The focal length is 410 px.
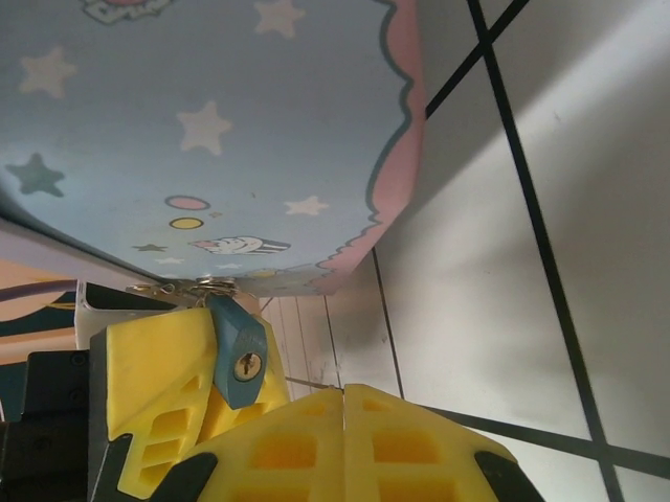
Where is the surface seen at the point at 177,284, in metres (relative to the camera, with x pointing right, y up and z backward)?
(-0.046, -0.009, -0.122)

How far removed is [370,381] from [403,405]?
14.2 cm

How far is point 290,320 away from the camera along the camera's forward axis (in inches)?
16.55

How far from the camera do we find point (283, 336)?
47.5cm

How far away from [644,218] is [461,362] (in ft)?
0.244

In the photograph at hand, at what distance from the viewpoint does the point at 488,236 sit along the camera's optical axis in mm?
113

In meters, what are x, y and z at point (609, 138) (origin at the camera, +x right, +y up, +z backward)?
(0.052, 0.022, -0.077)

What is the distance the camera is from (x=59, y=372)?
0.527 ft

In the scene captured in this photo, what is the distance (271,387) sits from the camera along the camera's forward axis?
0.128 meters

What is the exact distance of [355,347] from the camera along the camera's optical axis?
0.232 meters

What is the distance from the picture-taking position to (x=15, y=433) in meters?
0.146

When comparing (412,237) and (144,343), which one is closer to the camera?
(144,343)

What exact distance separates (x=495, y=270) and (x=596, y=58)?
0.178 feet

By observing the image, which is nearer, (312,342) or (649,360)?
(649,360)

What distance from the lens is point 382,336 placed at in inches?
7.61

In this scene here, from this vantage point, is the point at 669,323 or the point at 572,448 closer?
the point at 669,323

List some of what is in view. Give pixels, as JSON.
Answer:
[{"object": "pastel cartoon box", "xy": [209, 124]}]

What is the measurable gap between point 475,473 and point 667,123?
0.064 m
